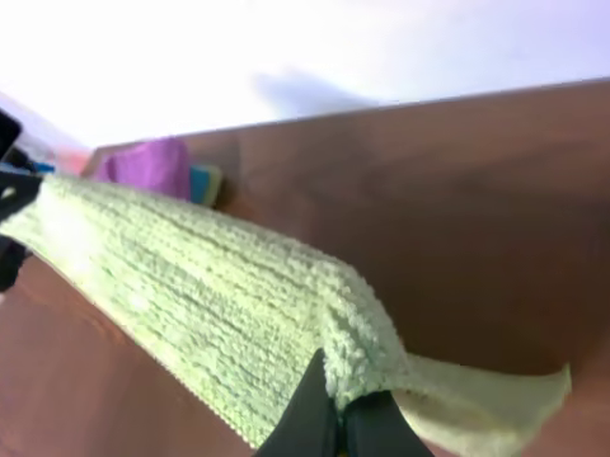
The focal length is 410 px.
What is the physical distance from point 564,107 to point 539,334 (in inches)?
7.76

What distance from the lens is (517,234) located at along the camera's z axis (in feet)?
1.019

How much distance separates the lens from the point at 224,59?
1.862ft

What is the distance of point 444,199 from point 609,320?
0.525 ft

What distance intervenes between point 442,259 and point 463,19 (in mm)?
221

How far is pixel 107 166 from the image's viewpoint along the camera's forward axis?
1.891 ft

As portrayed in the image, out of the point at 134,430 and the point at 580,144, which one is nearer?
the point at 580,144

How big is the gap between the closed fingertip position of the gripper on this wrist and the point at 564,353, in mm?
235

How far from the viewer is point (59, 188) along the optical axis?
0.248 m

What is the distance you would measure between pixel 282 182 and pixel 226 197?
0.100m

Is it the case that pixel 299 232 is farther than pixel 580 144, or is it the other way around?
pixel 299 232

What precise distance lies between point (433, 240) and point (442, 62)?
0.197 metres

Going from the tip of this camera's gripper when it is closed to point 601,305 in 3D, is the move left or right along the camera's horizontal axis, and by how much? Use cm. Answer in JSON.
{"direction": "right", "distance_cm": 18.8}

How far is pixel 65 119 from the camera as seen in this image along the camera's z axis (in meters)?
1.036

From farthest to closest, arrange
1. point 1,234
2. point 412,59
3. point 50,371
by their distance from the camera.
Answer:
point 50,371 → point 412,59 → point 1,234

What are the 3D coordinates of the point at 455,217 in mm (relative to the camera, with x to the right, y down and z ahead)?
(131, -9, 351)

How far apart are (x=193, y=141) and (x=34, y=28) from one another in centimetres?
31.6

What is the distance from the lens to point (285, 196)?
19.86 inches

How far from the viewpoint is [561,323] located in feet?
0.872

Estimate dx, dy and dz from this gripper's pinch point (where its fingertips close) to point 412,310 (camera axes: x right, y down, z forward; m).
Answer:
(0.083, 0.033, 0.242)

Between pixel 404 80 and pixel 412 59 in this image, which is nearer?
pixel 412 59

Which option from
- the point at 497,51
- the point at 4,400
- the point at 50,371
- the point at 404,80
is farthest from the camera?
the point at 4,400

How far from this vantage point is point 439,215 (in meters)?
0.361

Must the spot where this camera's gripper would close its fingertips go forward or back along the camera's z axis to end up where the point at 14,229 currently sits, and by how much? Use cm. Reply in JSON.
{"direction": "forward", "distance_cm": 15.9}

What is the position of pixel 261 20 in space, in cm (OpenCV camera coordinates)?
(-5.0, -24.0, 47.8)

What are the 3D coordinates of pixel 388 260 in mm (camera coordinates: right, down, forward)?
(76, 30, 372)

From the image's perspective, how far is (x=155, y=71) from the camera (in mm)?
667
